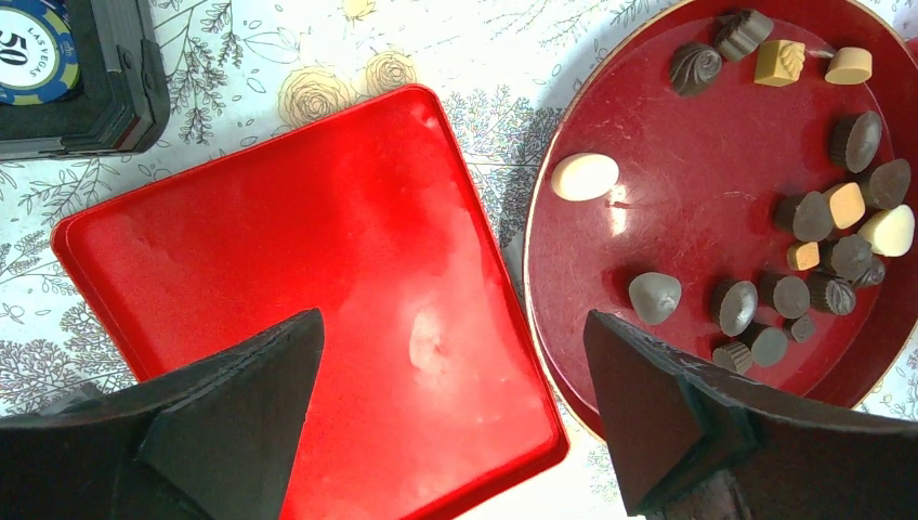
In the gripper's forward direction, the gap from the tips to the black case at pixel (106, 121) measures 74 mm.
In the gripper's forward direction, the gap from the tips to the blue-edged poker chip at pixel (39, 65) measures 87 mm.
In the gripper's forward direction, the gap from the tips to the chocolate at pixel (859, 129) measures 169 mm.
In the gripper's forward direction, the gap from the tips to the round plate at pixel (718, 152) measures 160 mm.
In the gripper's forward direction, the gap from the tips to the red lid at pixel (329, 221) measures 98 mm.
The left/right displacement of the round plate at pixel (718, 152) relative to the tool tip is 164 mm right.
